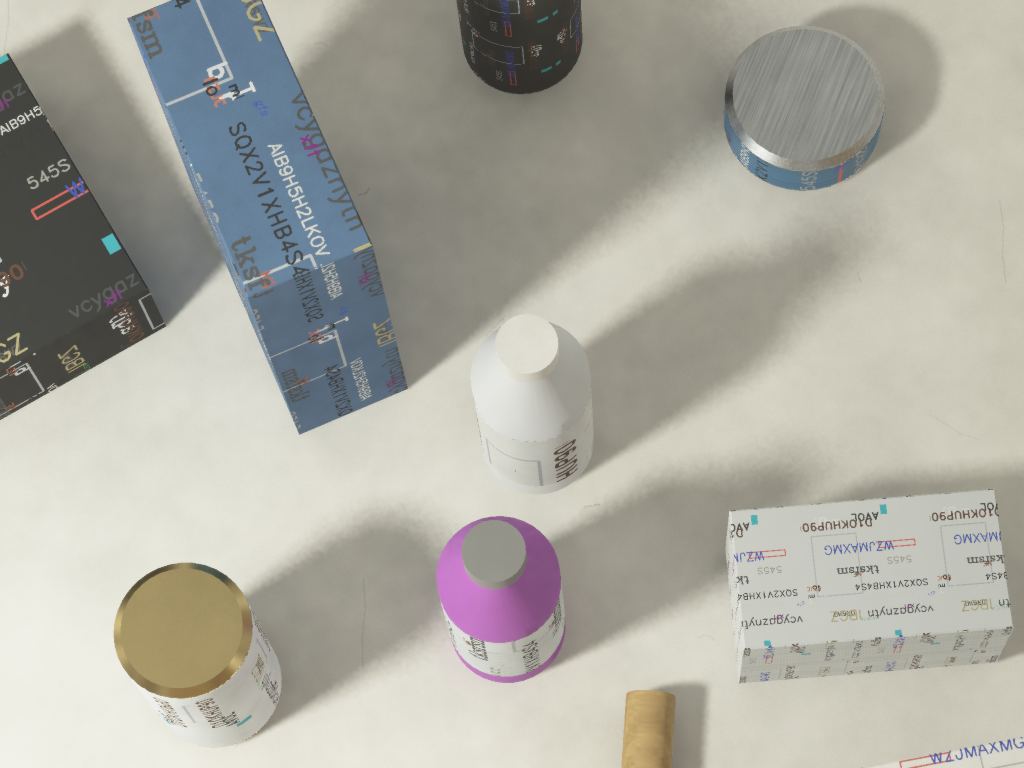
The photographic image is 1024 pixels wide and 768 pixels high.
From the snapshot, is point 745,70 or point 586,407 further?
point 745,70

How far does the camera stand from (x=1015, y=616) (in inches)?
55.99

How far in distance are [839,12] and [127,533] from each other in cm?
48.1

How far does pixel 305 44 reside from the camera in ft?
5.068

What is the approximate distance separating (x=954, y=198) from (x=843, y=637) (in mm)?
280

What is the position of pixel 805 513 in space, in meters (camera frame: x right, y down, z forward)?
(0.144, 0.064, 1.368)

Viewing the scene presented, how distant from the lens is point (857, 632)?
134.7 centimetres

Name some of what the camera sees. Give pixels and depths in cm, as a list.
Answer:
- bottle [502, 598]: 131.1 cm

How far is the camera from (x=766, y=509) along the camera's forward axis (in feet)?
4.493

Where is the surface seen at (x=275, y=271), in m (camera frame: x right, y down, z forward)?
(-0.108, -0.052, 1.279)

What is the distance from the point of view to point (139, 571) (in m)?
1.450

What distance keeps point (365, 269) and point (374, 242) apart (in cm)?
20.1

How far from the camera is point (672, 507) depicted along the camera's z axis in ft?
4.754

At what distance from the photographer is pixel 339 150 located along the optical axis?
59.96 inches

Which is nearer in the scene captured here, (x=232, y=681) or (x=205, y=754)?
(x=232, y=681)

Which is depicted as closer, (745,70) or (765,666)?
(765,666)

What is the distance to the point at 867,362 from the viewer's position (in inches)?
57.87

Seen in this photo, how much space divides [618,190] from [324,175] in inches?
10.17
